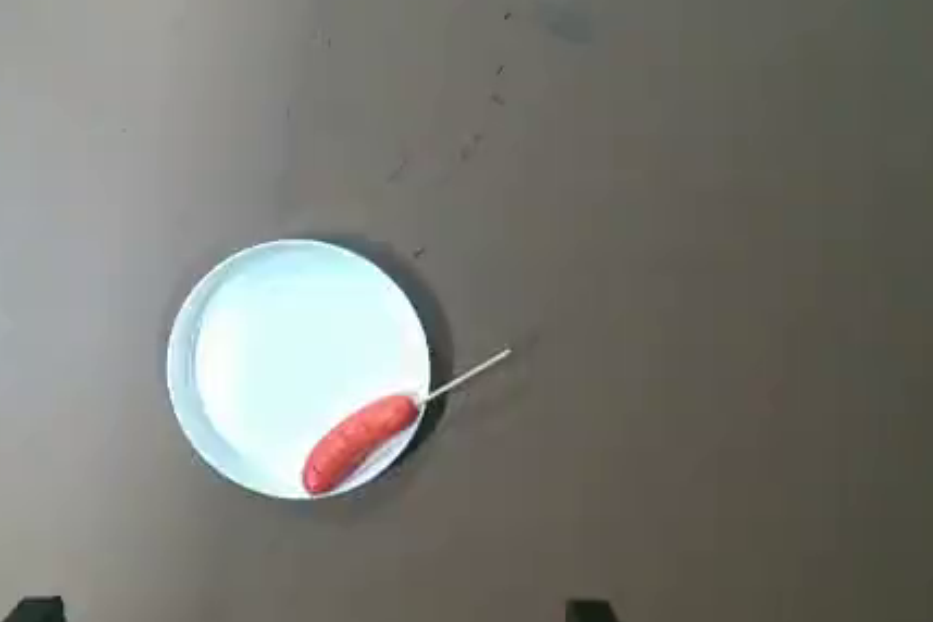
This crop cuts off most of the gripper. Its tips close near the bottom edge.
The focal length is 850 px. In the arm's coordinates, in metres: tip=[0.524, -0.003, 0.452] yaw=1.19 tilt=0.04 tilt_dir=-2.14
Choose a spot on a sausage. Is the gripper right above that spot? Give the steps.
Sausage: pixel (381, 418)
Going straight down, the gripper lands at: (381, 323)
Error right in the picture ≈ 0.000 m
Error up in the picture ≈ -0.064 m
Picture right, in the arm's axes = (cos(yaw), sin(yaw)) = (cos(1.19), sin(1.19)) = (0.372, 0.928)
Picture up, in the arm's axes = (-sin(yaw), cos(yaw)) = (-0.928, 0.372)
Move = error right × picture right + error up × picture up = 0.000 × (0.372, 0.928) + (-0.064) × (-0.928, 0.372) = (0.059, -0.024) m
Target = tip + move = (0.524, -0.003) + (0.059, -0.024) = (0.583, -0.027) m
Length of the move = √(0.059² + (-0.024)²) = 0.064 m
Lined up (within 0.02 m)? 0.064 ≥ 0.02, so no
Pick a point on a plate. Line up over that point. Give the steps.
Plate: pixel (294, 331)
Going straight down, the gripper lands at: (381, 323)
Error right in the picture ≈ -0.061 m
Error up in the picture ≈ -0.006 m
Picture right, in the arm's axes = (cos(yaw), sin(yaw)) = (cos(1.19), sin(1.19)) = (0.372, 0.928)
Picture up, in the arm's axes = (-sin(yaw), cos(yaw)) = (-0.928, 0.372)
Move = error right × picture right + error up × picture up = -0.061 × (0.372, 0.928) + (-0.006) × (-0.928, 0.372) = (-0.017, -0.059) m
Target = tip + move = (0.524, -0.003) + (-0.017, -0.059) = (0.507, -0.062) m
Length of the move = √((-0.017)² + (-0.059)²) = 0.061 m
Lined up to begin with (within 0.02 m)? 0.061 ≥ 0.02, so no
